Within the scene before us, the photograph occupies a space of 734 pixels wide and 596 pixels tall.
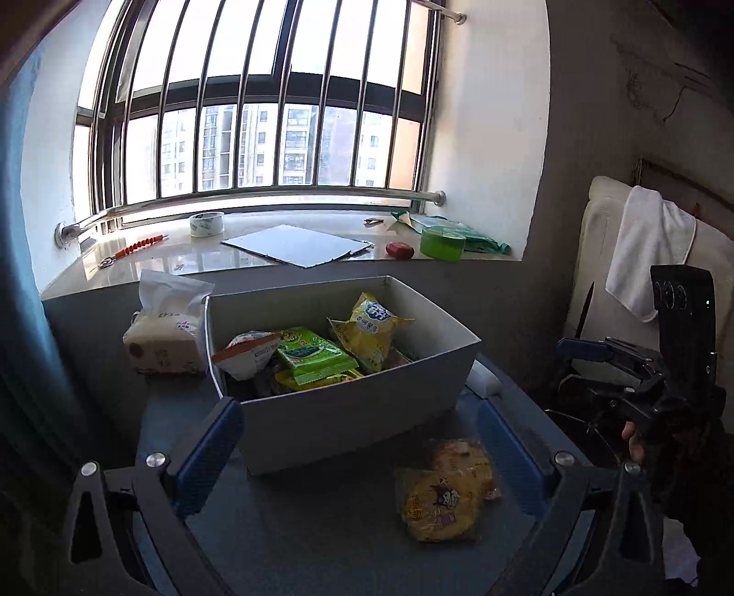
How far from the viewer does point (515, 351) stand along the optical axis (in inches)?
36.71

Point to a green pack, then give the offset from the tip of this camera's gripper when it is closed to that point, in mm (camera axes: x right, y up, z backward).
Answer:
(312, 355), offset (-57, -9, -192)

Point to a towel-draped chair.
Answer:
(642, 257)

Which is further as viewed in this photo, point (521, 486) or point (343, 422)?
point (343, 422)

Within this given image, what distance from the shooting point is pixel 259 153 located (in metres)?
0.712

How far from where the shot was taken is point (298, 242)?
0.572 meters

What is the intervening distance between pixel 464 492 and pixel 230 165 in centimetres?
93.1

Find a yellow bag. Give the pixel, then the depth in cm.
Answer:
[372, 328], 36.7 cm

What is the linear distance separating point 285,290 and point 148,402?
266 mm

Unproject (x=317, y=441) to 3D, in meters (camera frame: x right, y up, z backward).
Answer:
(-0.045, -0.125, -0.265)

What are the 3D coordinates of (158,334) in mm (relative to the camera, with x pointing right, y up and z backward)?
(-288, -24, -325)

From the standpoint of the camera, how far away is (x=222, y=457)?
0.274 feet

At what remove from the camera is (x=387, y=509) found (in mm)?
242

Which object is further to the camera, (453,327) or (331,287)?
(331,287)

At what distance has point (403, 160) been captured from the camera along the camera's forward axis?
94.3 cm

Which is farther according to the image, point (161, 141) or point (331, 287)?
point (161, 141)

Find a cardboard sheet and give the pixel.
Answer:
(296,245)

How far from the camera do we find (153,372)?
34.3 centimetres

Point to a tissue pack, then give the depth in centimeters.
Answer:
(168, 330), 33.2 centimeters

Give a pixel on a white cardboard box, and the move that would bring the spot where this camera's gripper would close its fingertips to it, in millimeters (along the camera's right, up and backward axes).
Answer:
[358, 413], offset (-3, -59, -137)

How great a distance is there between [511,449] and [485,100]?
1030 millimetres

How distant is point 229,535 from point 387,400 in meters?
0.218

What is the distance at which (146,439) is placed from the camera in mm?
253
